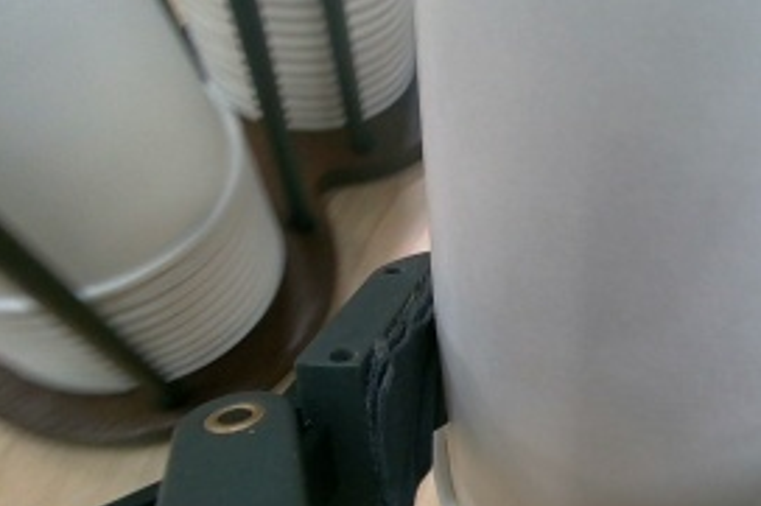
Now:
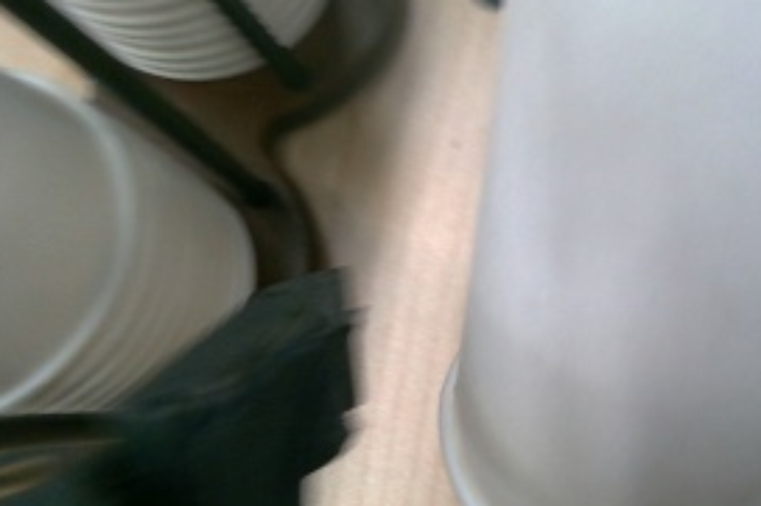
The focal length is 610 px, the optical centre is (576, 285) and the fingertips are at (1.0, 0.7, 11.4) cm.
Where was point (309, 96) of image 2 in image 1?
[366, 161]
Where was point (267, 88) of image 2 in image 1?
[338, 146]
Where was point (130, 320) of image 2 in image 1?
[198, 266]
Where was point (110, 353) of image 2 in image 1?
[172, 286]
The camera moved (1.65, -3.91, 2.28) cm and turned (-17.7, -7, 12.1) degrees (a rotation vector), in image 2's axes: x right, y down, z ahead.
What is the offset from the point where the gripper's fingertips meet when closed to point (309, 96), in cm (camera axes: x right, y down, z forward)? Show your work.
In image 1: (366, 161)
Lens distortion: small
Without the rotation = (366, 161) rotated by (17.7, 7, -12.1) degrees = (386, 0)
Parallax in y = 0 − 96 = -96 px
Pixels from centre = 0 − 285 = -285 px
Depth = (focal length × move down − pixels from centre × move ahead) / parallax = (610 × (-3.91) − (-285) × 2.28) / (-96) = (-2385.1 − (-649.8)) / (-96) = -1735.3 / (-96) = 18.1 cm
Right of the camera = (x − centre x) × depth / focal length = (309 − 576) × 18.1 / 610 = -7.9 cm
Down from the camera = (y − centre y) × depth / focal length = (96 − 285) × 18.1 / 610 = -5.6 cm
From the fingertips = (right, down, depth) − fingertips = (-7.9, -5.6, 18.1) − (1.0, 0.7, 11.4) = (-8.9, -6.3, 6.7) cm
Is that point where the fingertips would close? no
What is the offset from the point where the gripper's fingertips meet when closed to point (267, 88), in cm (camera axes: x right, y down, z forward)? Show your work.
In image 1: (338, 146)
Lens distortion: small
Without the rotation = (338, 146) rotated by (17.7, 7, -12.1) degrees = (353, -9)
Parallax in y = -9 − 88 = -97 px
Pixels from centre = -9 − 285 = -294 px
Depth = (focal length × move down − pixels from centre × move ahead) / parallax = (610 × (-3.91) − (-294) × 2.28) / (-97) = (-2385.1 − (-670.32)) / (-97) = -1714.78 / (-97) = 17.7 cm
Right of the camera ≈ -9.1 cm
Down from the camera ≈ -5.8 cm
From the fingertips = (right, down, depth) − fingertips = (-9.1, -5.8, 17.7) − (1.0, 0.7, 11.4) = (-10.1, -6.5, 6.3) cm
Is that point where the fingertips would close? no
